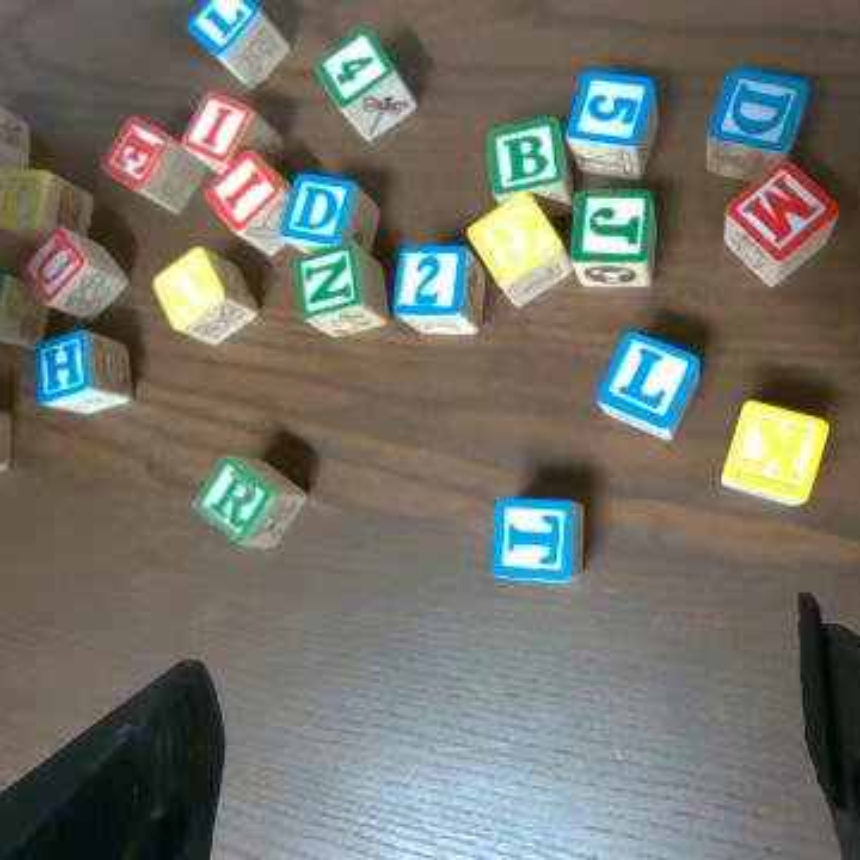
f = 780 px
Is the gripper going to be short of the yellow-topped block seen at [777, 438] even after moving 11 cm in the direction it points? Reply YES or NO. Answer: YES
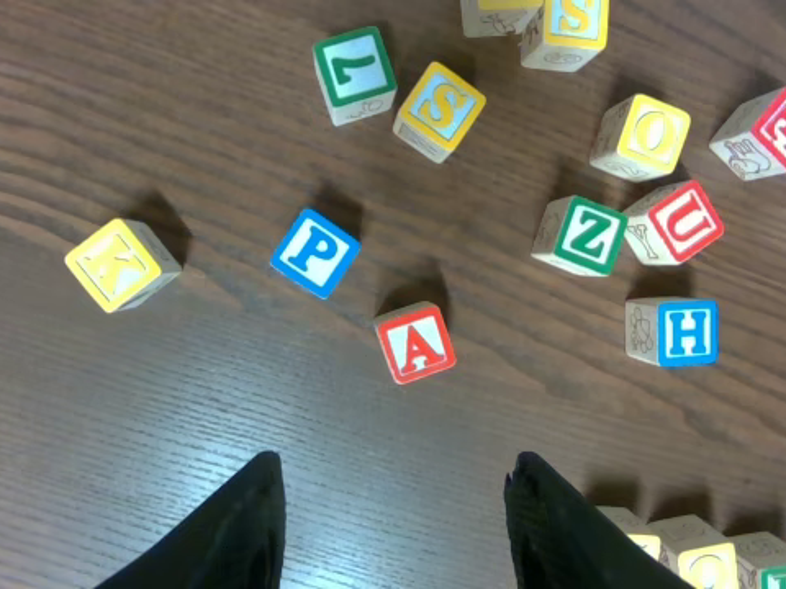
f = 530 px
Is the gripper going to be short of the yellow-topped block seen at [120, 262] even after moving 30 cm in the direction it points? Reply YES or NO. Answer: NO
